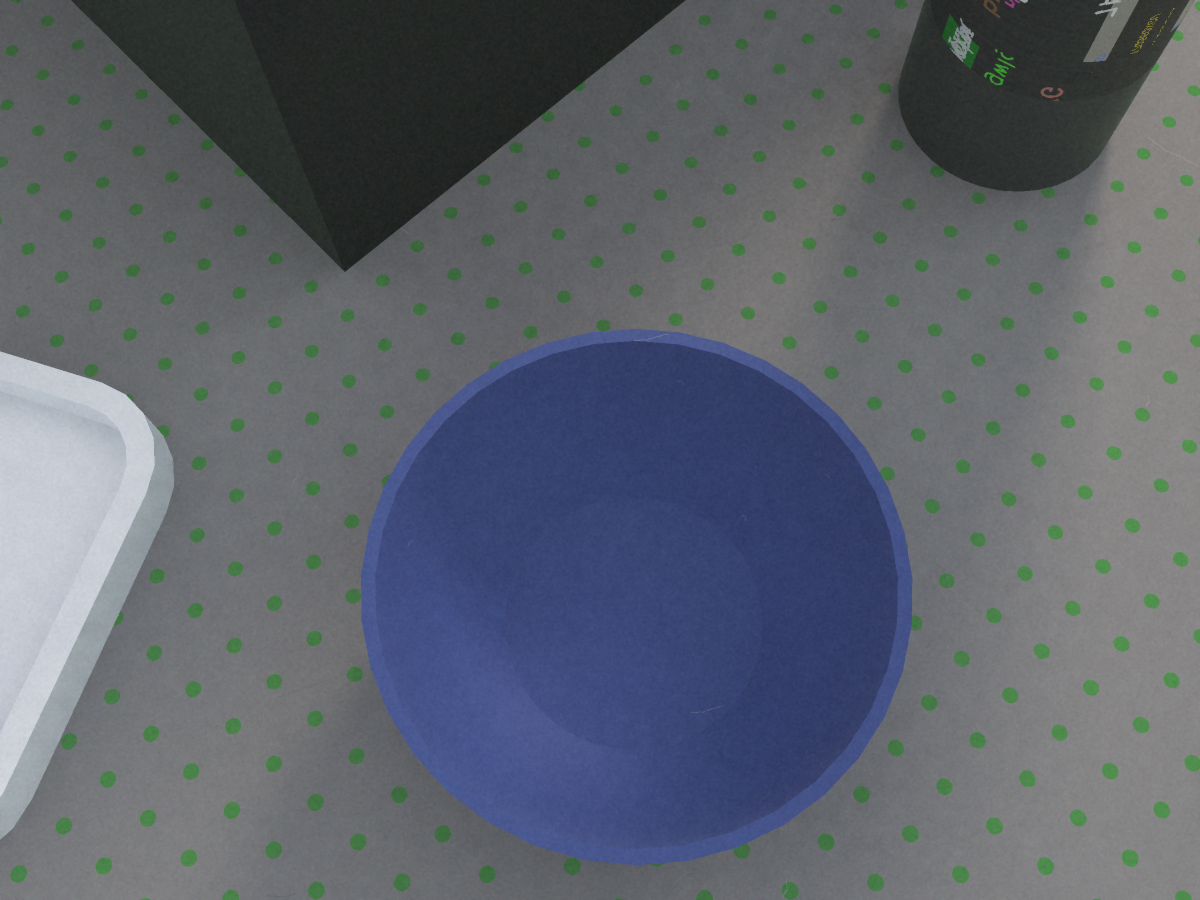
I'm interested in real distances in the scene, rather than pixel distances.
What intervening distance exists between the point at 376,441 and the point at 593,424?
2.31 inches

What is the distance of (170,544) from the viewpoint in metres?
0.32

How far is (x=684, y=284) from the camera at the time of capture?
1.111 ft

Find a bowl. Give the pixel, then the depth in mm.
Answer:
[636,596], 304 mm

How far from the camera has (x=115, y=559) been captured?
0.30 metres

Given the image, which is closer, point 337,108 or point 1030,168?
point 337,108

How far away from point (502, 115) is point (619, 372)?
3.64 inches

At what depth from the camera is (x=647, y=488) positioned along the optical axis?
311mm

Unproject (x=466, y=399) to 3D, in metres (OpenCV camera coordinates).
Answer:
(-0.029, -0.011, 0.282)

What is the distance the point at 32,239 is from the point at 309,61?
0.12 m

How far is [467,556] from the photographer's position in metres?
0.30

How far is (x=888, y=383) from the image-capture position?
0.33 meters

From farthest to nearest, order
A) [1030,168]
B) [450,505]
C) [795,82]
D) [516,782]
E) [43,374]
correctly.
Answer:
[795,82], [1030,168], [43,374], [450,505], [516,782]

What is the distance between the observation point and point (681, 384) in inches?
11.65

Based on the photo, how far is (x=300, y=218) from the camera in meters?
0.34

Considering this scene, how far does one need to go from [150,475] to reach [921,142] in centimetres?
22.0

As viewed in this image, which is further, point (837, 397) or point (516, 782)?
point (837, 397)

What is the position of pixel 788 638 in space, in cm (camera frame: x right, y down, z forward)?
(4.3, 4.3, 29.5)
